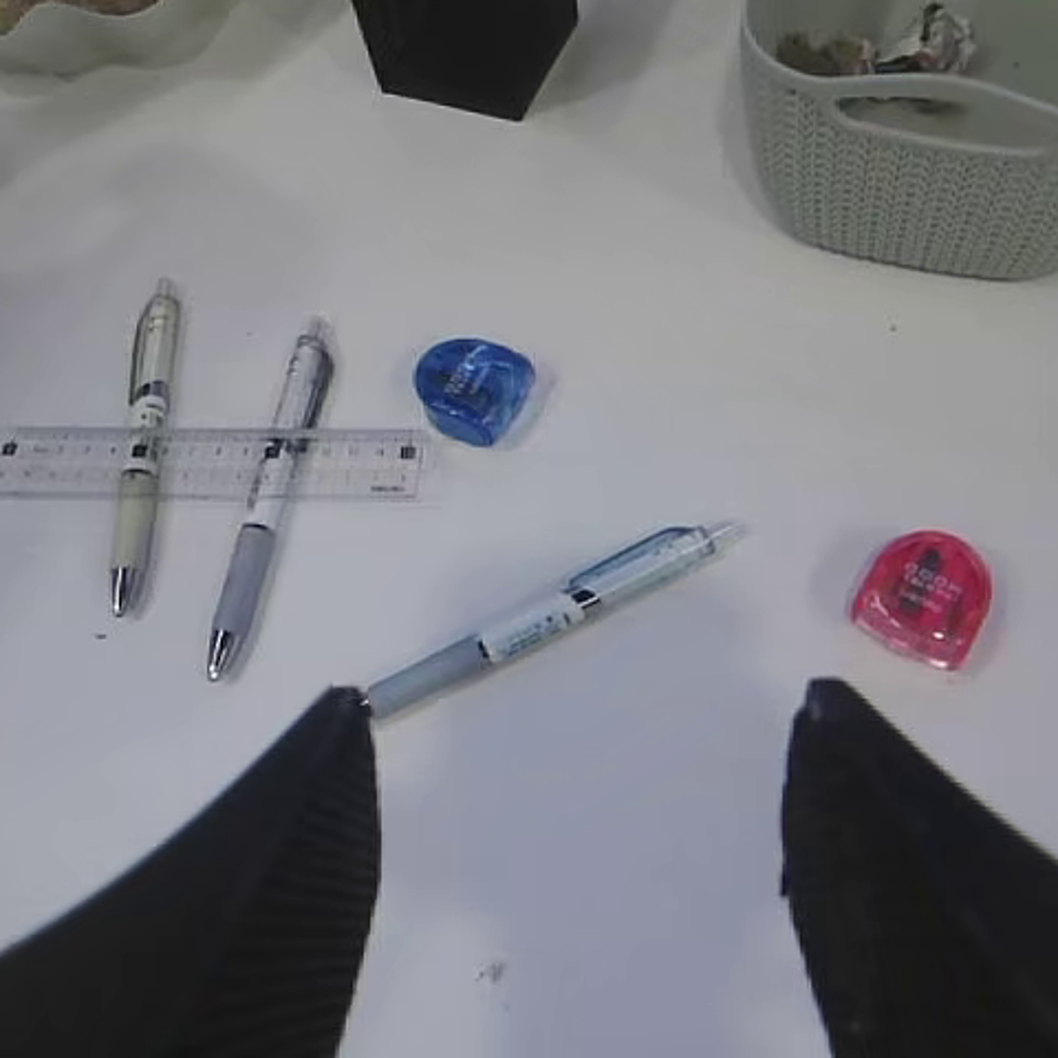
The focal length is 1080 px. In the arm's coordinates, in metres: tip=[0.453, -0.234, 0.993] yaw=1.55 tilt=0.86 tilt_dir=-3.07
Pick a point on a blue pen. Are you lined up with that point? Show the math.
Blue pen: at (547, 624)
Spot straight below the gripper: (645, 881)
Error right in the picture ≈ -0.029 m
Error up in the picture ≈ 0.078 m
Picture right, in the arm's axes = (cos(yaw), sin(yaw)) = (cos(1.55), sin(1.55)) = (0.021, 1.000)
Picture up, in the arm's axes = (-sin(yaw), cos(yaw)) = (-1.000, 0.021)
Move = error right × picture right + error up × picture up = -0.029 × (0.021, 1.000) + 0.078 × (-1.000, 0.021) = (-0.079, -0.027) m
New position = tip + move = (0.453, -0.234) + (-0.079, -0.027) = (0.374, -0.261) m
Length of the move = √((-0.079)² + (-0.027)²) = 0.083 m
Lined up (within 0.02 m)? 0.083 ≥ 0.02, so no
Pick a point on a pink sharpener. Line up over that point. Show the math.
Pink sharpener: at (926, 598)
Spot straight below the gripper: (645, 881)
Error right in the picture ≈ 0.089 m
Error up in the picture ≈ 0.079 m
Picture right, in the arm's axes = (cos(yaw), sin(yaw)) = (cos(1.55), sin(1.55)) = (0.021, 1.000)
Picture up, in the arm's axes = (-sin(yaw), cos(yaw)) = (-1.000, 0.021)
Move = error right × picture right + error up × picture up = 0.089 × (0.021, 1.000) + 0.079 × (-1.000, 0.021) = (-0.077, 0.091) m
New position = tip + move = (0.453, -0.234) + (-0.077, 0.091) = (0.376, -0.143) m
Length of the move = √((-0.077)² + 0.091²) = 0.119 m
Lined up before the move (within 0.02 m)? 0.119 ≥ 0.02, so no
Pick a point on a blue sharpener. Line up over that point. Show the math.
Blue sharpener: at (472, 391)
Spot straight below the gripper: (645, 881)
Error right in the picture ≈ -0.055 m
Error up in the picture ≈ 0.167 m
Picture right, in the arm's axes = (cos(yaw), sin(yaw)) = (cos(1.55), sin(1.55)) = (0.021, 1.000)
Picture up, in the arm's axes = (-sin(yaw), cos(yaw)) = (-1.000, 0.021)
Move = error right × picture right + error up × picture up = -0.055 × (0.021, 1.000) + 0.167 × (-1.000, 0.021) = (-0.168, -0.051) m
New position = tip + move = (0.453, -0.234) + (-0.168, -0.051) = (0.285, -0.285) m
Length of the move = √((-0.168)² + (-0.051)²) = 0.176 m
Lined up before the move (within 0.02 m)? 0.176 ≥ 0.02, so no
